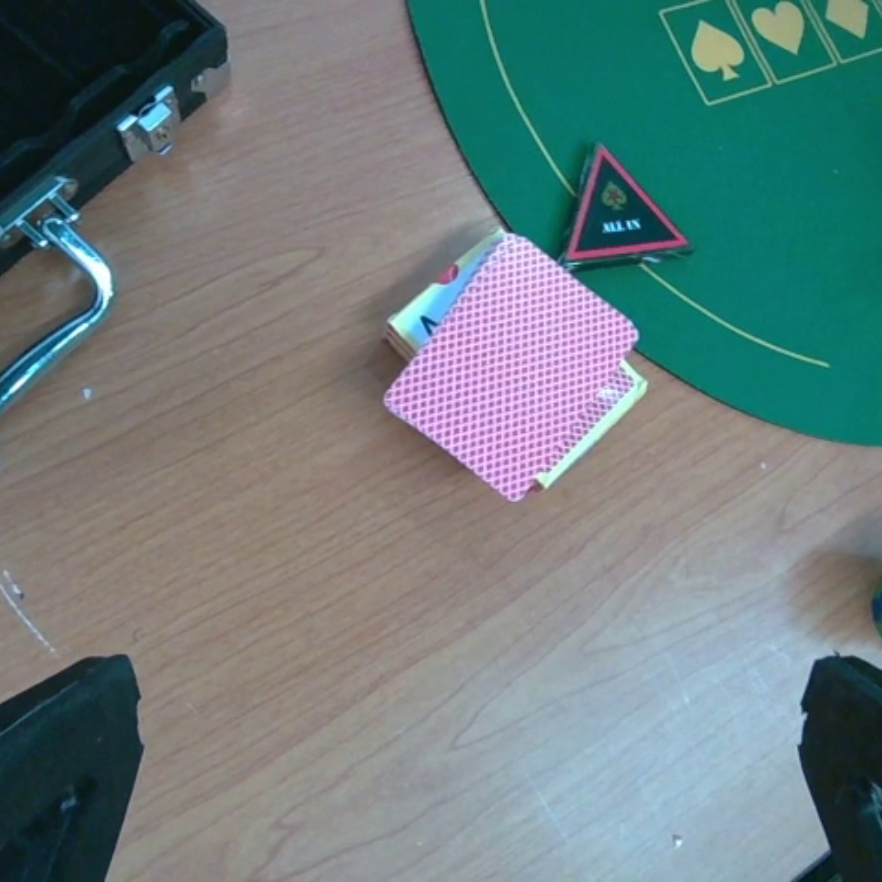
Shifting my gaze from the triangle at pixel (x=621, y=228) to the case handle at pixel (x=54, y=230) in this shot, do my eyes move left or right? left
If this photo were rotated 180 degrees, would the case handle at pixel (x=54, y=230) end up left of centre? no
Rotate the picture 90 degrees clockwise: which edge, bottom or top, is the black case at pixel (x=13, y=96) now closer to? top
